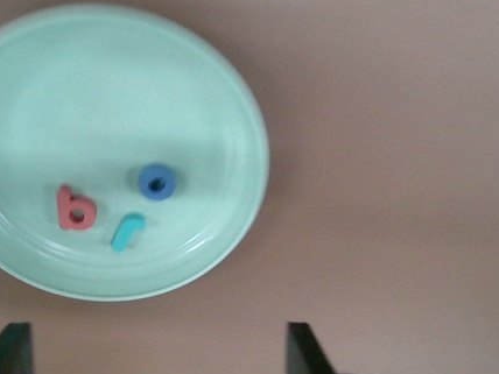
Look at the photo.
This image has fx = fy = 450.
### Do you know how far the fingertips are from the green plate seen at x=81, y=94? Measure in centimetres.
16.3 cm

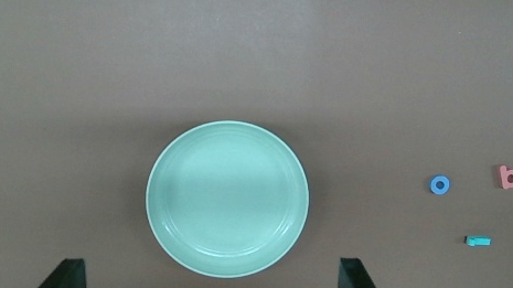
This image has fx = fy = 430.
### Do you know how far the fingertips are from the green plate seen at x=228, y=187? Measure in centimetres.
38.3 cm

